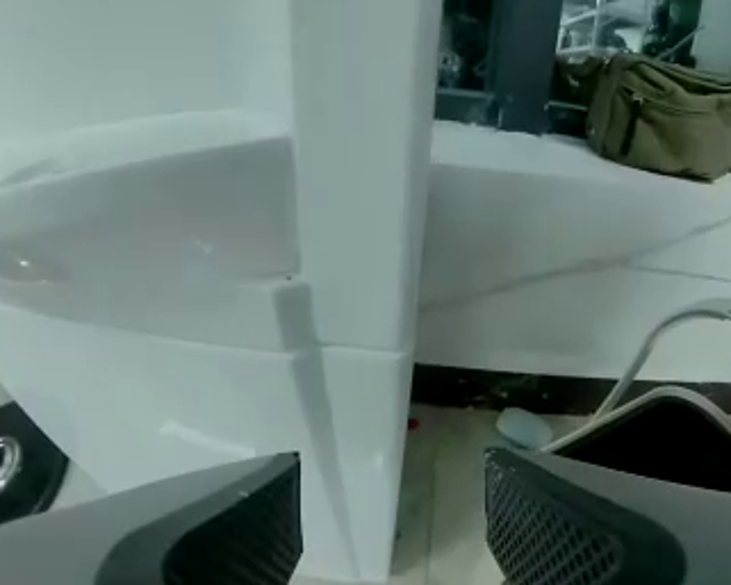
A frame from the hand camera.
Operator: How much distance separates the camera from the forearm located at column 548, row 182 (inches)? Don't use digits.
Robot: can't see any forearm
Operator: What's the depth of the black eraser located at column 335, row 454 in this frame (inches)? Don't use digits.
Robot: not in the image
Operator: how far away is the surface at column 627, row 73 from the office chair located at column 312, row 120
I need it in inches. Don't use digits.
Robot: no office chair in this image
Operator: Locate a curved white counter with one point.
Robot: column 697, row 265
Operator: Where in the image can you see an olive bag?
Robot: column 675, row 119
